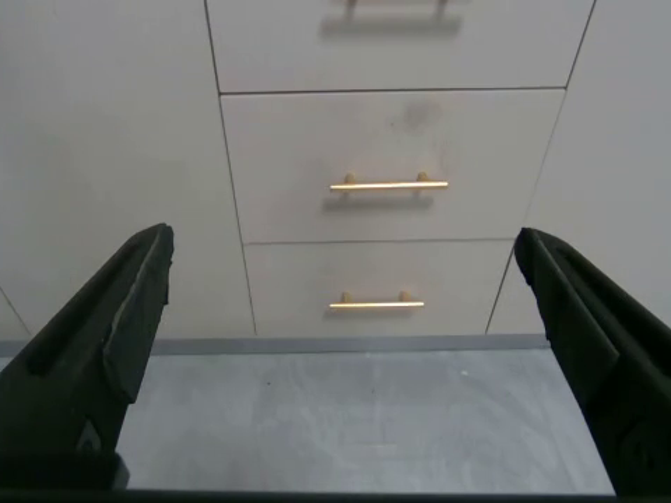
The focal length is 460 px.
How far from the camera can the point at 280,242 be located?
0.69m

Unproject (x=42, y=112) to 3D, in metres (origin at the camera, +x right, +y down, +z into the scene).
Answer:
(-0.359, -0.171, 0.538)

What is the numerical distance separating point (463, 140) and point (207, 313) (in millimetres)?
510

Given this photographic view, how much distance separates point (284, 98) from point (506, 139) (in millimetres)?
289

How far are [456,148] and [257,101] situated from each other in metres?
0.26

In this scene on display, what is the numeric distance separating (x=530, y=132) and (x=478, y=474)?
51.0cm

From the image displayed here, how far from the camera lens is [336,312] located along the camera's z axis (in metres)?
0.81

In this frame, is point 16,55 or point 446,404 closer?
point 16,55

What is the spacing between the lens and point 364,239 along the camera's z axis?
694mm

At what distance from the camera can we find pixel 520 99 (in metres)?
0.56

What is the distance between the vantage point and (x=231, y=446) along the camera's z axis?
0.74 meters

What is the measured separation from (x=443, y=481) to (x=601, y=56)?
616 millimetres

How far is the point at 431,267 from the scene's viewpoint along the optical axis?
738mm

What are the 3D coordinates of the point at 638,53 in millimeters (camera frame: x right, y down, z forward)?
(348, -229, 538)

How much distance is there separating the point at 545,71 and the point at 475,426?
0.55 metres

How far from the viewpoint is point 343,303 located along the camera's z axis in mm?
785

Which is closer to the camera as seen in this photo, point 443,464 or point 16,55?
point 16,55

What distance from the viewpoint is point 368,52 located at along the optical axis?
1.683 feet

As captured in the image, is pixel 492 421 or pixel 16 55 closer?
pixel 16 55

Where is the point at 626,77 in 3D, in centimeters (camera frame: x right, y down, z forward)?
(34.7, -20.8, 55.5)

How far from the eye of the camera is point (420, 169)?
0.62 m
